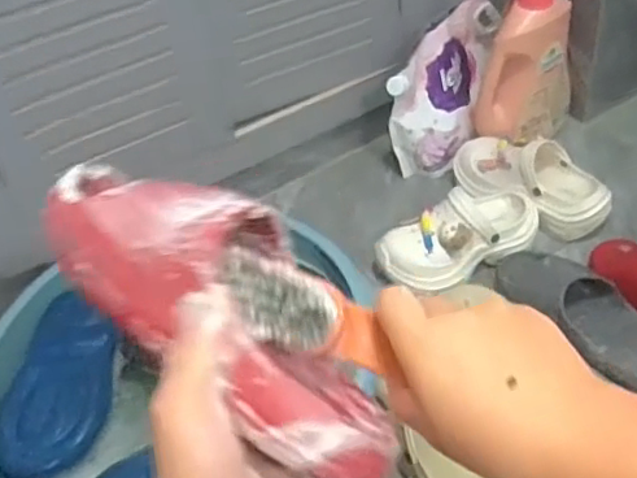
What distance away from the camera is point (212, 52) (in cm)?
107.5

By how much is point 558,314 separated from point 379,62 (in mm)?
517

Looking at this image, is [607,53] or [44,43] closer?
[44,43]

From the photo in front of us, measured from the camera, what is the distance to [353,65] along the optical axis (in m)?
1.227

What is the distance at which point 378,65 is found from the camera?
4.080 feet

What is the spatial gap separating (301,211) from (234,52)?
27.2cm

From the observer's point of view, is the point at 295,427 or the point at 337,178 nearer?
the point at 295,427

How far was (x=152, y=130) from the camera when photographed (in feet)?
3.459

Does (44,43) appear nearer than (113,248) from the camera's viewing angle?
No

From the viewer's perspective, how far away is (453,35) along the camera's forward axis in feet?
3.992

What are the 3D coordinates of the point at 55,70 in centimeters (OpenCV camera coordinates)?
(-32.4, -21.0, 95.9)

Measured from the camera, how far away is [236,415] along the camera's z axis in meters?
0.349

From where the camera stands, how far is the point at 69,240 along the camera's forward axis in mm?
391

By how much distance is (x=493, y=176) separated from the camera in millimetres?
1167

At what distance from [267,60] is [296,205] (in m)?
0.241

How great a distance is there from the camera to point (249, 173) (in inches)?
46.67

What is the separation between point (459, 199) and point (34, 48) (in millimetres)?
594

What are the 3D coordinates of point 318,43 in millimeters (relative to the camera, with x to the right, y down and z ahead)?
(0, -307, 1170)

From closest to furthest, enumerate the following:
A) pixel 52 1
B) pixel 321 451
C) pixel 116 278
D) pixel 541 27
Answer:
1. pixel 321 451
2. pixel 116 278
3. pixel 52 1
4. pixel 541 27

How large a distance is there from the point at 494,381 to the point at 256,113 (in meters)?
0.899

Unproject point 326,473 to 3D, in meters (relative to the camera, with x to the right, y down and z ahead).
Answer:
(0.004, 0.103, 0.344)

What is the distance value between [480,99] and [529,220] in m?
0.244

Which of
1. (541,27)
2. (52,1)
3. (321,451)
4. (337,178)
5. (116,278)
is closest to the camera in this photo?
(321,451)
